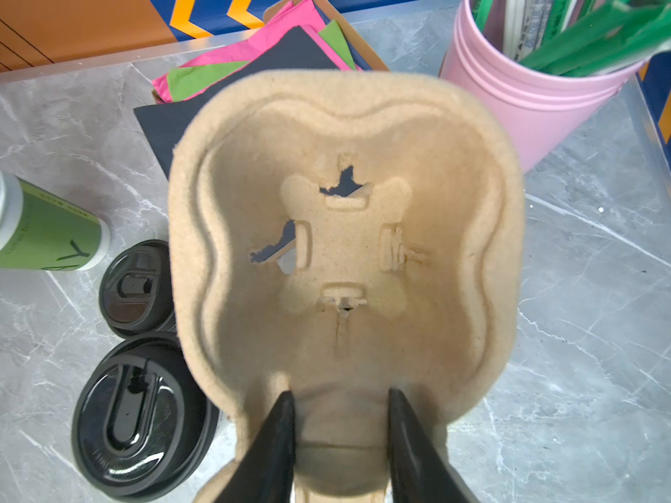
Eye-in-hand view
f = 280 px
What's the camera depth reading for the single cup carrier located at column 340, row 243? I need it in millimeters.
Answer: 127 millimetres.
Distance from the spot at column 575, row 178 to the single cup carrier located at column 340, row 243? I need it in millimeters.
Answer: 295 millimetres.
What's the depth to the spot at column 446, row 392? I need it in millimeters.
Answer: 89 millimetres.
How far from the camera would you say the spot at column 613, row 252 is? I need it in millimeters.
Answer: 263 millimetres.
